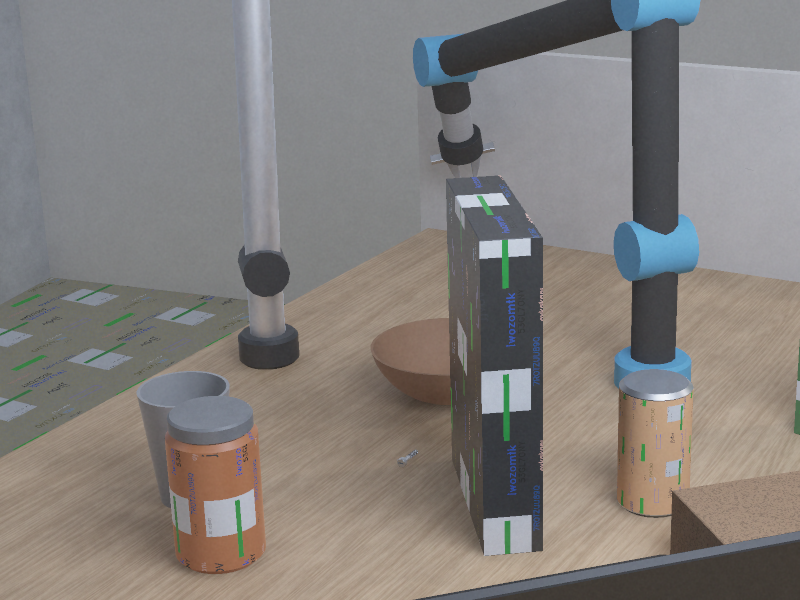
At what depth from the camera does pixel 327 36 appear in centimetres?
412.6

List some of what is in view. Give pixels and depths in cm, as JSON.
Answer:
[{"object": "box", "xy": [496, 362], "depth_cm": 125.7}, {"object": "jar", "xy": [215, 484], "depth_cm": 126.9}]

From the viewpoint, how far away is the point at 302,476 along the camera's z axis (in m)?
1.476

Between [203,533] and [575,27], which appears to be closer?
[203,533]

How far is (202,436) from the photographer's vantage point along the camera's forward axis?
125.7cm

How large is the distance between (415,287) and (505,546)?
71.0cm

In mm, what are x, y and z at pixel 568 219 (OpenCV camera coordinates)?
(234, -112, 2104)

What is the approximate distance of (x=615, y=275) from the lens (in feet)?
6.575

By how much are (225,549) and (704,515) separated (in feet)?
1.324

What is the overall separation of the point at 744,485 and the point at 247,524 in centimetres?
42.6

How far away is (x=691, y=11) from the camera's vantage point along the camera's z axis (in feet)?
4.967

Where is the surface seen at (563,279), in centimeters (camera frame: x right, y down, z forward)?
(21.6, -2.7, 199.6)

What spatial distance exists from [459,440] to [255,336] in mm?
390

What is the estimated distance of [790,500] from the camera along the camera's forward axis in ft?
4.149

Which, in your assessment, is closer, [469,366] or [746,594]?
[746,594]

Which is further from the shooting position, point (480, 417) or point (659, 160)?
point (659, 160)

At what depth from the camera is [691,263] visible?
1589mm

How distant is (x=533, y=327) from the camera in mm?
1250
